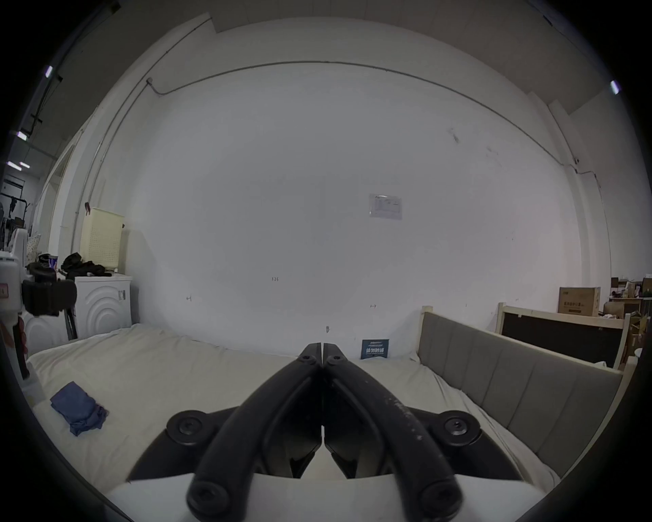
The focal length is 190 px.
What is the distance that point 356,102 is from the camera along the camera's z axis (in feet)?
4.04

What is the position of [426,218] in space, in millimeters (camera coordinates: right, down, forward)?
(690, -298, 1190)

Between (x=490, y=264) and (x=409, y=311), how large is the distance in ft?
2.75

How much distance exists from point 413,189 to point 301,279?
974 mm

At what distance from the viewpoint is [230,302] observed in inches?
44.29

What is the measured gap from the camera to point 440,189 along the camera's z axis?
1.21 metres

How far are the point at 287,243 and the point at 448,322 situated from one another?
996 millimetres

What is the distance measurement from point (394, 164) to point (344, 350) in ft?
4.26

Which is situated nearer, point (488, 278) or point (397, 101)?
point (488, 278)

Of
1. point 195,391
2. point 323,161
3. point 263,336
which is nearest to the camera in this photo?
point 195,391

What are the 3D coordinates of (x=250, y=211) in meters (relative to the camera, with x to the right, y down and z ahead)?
(-0.494, -0.326, 1.166)

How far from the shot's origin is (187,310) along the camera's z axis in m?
1.11

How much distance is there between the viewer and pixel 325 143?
1203 mm

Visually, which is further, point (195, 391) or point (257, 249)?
point (257, 249)

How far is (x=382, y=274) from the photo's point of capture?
1.16 meters

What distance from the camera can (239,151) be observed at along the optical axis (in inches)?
46.82

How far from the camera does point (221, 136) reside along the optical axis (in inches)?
47.08

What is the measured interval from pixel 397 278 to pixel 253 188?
1.11 m

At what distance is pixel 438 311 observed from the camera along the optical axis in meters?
1.15

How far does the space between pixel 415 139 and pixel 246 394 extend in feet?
6.30

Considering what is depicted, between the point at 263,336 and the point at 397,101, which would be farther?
the point at 397,101

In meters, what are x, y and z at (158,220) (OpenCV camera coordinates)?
(-1.371, -0.336, 1.152)

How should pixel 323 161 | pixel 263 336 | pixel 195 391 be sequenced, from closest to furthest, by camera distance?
pixel 195 391, pixel 263 336, pixel 323 161
